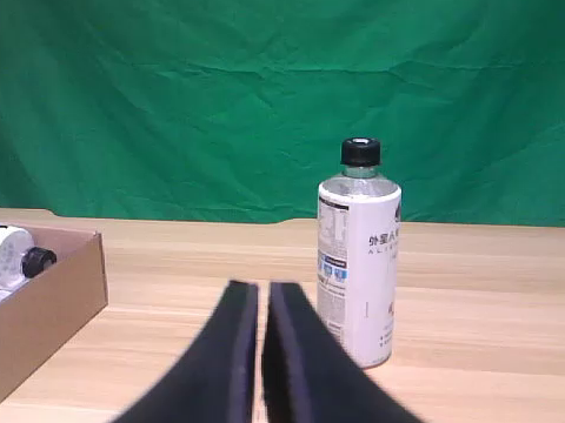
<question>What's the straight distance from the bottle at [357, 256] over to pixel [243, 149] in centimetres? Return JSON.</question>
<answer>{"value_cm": 68.0}</answer>
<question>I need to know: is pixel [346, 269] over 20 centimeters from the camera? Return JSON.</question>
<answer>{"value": true}</answer>
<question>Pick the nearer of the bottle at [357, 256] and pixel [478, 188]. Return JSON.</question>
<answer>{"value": "bottle at [357, 256]"}</answer>
